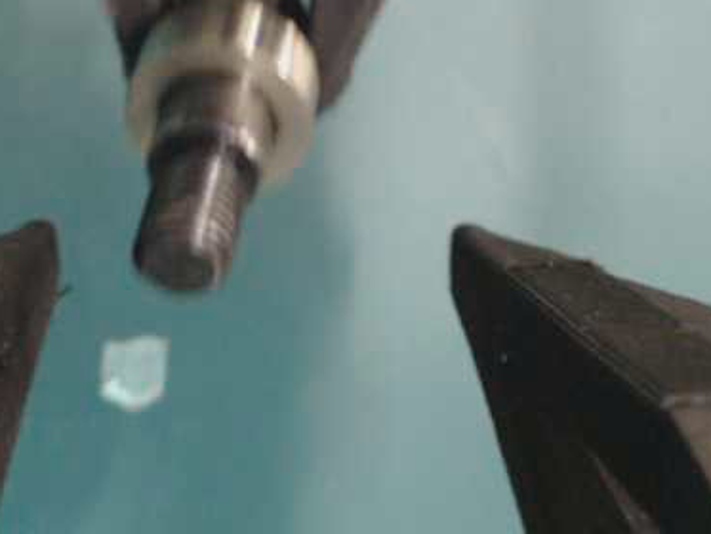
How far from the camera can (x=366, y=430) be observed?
0.701ft

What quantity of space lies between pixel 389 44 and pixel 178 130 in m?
0.128

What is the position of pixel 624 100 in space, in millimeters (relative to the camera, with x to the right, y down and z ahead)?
(56, -35, 255)

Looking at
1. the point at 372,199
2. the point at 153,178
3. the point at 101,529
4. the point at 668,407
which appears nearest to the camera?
the point at 668,407

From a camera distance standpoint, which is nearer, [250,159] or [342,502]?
[250,159]

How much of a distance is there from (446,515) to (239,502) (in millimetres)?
36

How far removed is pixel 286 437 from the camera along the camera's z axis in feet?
0.690

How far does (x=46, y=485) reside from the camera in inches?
7.81

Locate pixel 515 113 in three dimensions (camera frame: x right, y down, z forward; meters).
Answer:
(0.033, -0.031, 0.247)

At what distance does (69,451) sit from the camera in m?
0.201

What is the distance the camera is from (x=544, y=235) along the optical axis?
0.777 ft

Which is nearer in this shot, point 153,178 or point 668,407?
point 668,407

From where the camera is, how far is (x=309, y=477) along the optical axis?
0.683 feet

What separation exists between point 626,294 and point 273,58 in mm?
46

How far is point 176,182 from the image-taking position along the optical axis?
0.122 m

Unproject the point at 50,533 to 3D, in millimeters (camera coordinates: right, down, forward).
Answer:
(-49, 43, 196)

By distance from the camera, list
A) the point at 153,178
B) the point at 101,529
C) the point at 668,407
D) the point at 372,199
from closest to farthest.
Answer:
the point at 668,407 → the point at 153,178 → the point at 101,529 → the point at 372,199

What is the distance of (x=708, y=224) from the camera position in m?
0.246

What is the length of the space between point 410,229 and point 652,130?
5.9 cm

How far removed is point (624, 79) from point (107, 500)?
0.137 meters

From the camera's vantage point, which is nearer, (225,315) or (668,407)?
(668,407)

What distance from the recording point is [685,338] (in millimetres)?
100
